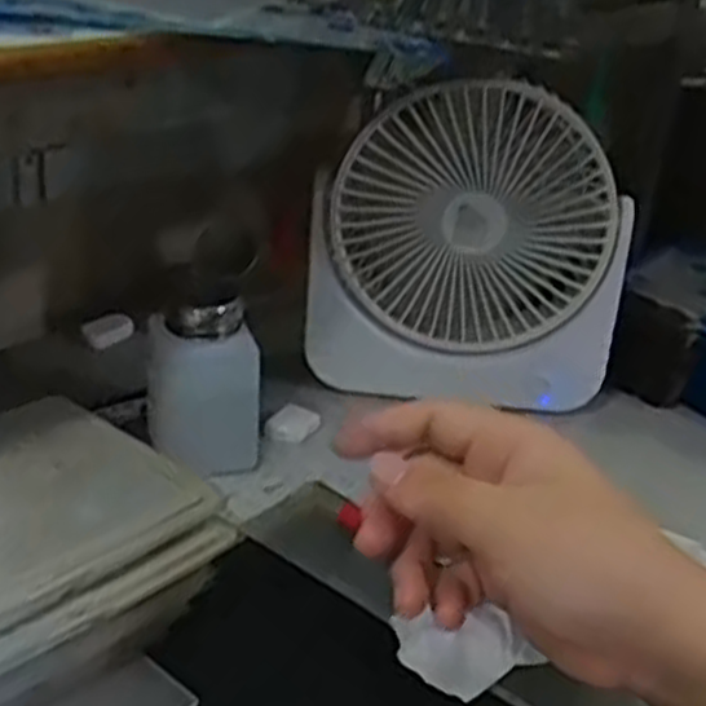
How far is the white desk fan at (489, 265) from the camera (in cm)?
62.6
